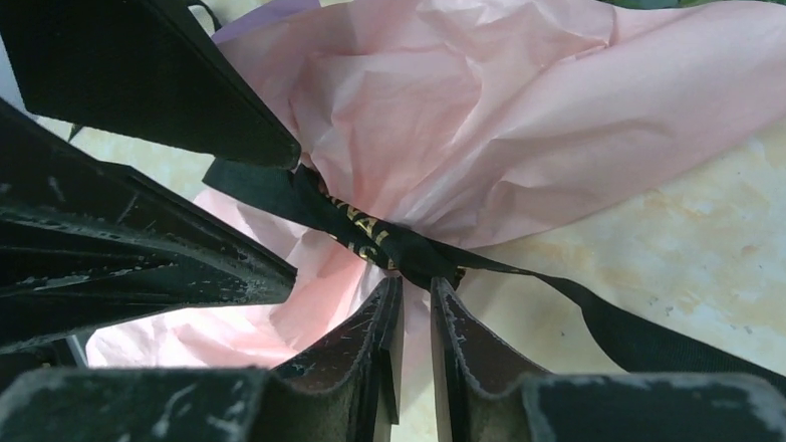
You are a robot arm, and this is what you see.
Operator: Is the pink paper @ column 551, row 73 inside the sphere of radius 8 inches centered on the gripper fingertips?
Robot: Yes
Operator: Is moving the gripper left a move toward the black ribbon @ column 648, row 349?
Robot: No
Operator: If the black ribbon @ column 648, row 349 is your reference, is the pink paper @ column 551, row 73 up or down in this image?
Robot: Up
